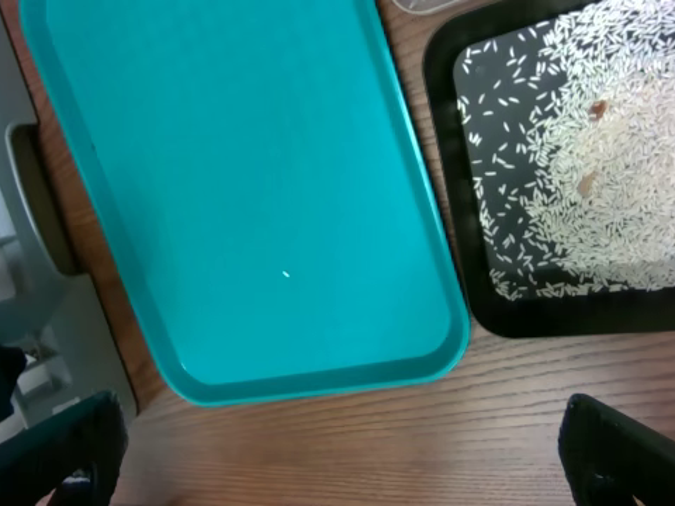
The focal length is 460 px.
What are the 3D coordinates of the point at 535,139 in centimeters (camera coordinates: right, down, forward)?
(12.0, -6.9, 27.4)

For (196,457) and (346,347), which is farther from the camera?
(196,457)

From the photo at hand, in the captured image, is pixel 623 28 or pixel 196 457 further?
pixel 196 457

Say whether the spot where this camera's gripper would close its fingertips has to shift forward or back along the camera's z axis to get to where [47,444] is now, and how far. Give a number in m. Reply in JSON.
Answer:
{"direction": "back", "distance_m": 0.023}

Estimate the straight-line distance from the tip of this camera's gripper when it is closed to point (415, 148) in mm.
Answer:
225

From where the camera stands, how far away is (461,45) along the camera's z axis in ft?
0.90

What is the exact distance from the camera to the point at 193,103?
0.36m

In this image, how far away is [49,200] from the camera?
0.46 meters

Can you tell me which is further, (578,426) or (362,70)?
(362,70)

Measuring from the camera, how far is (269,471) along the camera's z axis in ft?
1.45

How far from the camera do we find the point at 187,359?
44.4 cm

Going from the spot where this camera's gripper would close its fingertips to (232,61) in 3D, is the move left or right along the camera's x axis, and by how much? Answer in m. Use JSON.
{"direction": "left", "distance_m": 0.079}

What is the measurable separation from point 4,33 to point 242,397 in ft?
1.34

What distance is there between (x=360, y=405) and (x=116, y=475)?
0.30 meters

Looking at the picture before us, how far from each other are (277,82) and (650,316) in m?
0.29

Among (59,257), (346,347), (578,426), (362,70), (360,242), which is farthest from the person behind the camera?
(59,257)

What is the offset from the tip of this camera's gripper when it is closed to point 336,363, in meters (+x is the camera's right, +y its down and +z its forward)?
(-0.001, 0.056, 0.282)

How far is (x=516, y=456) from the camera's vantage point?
0.34m

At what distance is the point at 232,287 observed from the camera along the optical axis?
1.308ft

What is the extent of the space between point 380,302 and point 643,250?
0.17m

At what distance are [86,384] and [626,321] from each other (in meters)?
0.47

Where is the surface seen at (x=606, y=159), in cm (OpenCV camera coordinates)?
(15.6, -5.4, 26.2)

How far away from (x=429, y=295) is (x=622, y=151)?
149mm

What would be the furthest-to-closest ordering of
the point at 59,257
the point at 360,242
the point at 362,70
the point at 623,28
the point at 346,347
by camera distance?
the point at 59,257
the point at 346,347
the point at 360,242
the point at 362,70
the point at 623,28

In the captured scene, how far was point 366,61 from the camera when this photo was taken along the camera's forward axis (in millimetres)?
302

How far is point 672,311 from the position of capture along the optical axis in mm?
262

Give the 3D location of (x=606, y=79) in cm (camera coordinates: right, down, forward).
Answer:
(15.1, -9.7, 25.1)
